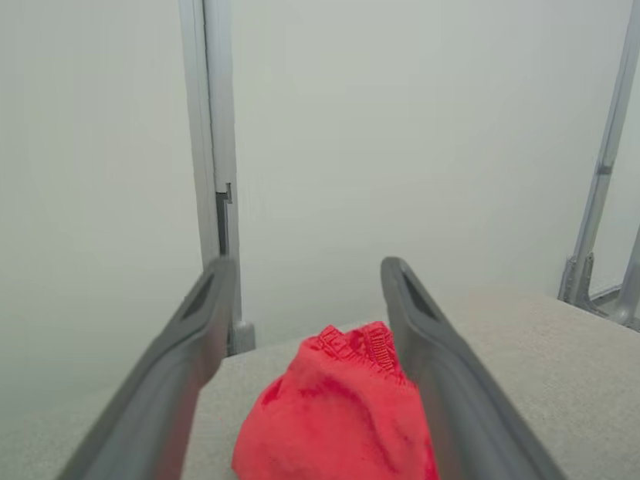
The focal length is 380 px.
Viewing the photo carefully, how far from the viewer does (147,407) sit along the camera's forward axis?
64mm

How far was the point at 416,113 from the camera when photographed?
729 millimetres

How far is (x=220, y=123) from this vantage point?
0.585 m

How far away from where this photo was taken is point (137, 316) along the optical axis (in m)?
0.614

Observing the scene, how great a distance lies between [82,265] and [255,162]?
1.005ft

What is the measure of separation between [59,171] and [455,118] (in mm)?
707

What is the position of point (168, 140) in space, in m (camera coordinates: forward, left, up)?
(0.556, 0.223, 0.148)

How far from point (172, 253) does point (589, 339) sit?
60.0 centimetres

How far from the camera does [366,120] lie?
2.259 feet

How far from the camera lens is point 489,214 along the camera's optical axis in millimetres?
908

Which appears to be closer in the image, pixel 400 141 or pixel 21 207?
pixel 21 207

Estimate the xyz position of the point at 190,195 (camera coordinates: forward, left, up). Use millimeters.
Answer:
(594, 203, 70)

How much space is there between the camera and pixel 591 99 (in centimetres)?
94.0

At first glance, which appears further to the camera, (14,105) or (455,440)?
(14,105)

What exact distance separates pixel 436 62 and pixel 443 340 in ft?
2.483

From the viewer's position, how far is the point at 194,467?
270mm

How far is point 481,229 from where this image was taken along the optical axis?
91.3cm

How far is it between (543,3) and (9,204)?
1035 millimetres

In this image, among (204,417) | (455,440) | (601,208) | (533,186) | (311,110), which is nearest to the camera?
(455,440)

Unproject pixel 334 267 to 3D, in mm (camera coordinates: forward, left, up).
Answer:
(761, -31, -56)

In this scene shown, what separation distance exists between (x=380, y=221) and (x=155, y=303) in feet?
1.471

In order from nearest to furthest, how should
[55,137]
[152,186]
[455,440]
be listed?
[455,440] → [55,137] → [152,186]

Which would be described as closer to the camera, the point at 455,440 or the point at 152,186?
the point at 455,440
